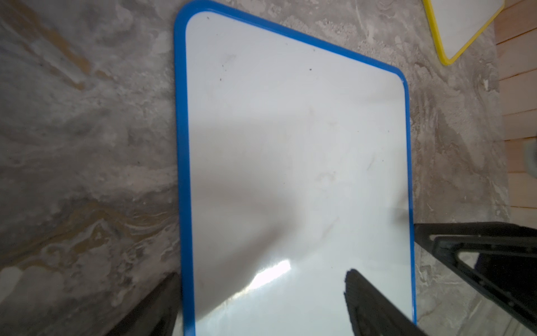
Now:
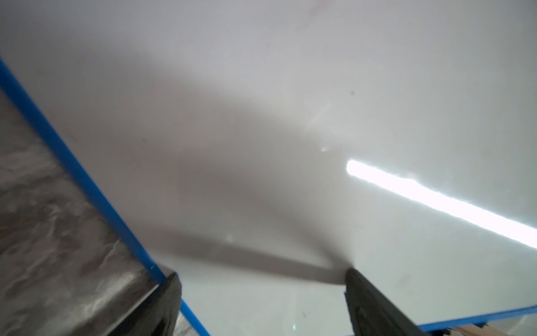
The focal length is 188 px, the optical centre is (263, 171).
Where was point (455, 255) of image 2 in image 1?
out of view
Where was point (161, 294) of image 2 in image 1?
on the gripper
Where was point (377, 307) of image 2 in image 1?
on the gripper
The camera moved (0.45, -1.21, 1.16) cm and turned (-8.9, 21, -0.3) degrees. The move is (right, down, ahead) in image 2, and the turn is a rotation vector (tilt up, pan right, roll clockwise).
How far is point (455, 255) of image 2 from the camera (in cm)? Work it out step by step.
Same point in image 1: out of view, so can't triangulate
Estimated depth ≈ 8.8 cm
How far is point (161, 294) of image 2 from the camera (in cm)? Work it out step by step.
Same point in image 1: it moves with the camera, so can't triangulate
Estimated depth ≈ 7.6 cm
